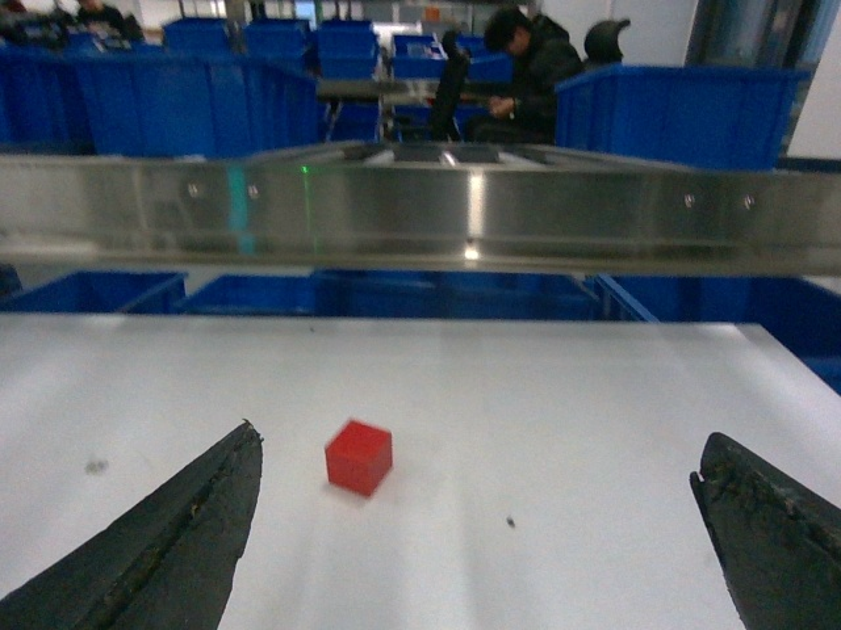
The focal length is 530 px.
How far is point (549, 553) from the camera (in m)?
0.330
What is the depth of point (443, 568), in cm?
31.9
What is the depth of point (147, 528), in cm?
7.0
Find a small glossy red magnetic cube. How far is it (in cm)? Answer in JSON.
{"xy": [358, 452], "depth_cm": 35.8}
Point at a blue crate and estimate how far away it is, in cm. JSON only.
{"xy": [164, 289], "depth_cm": 139.7}
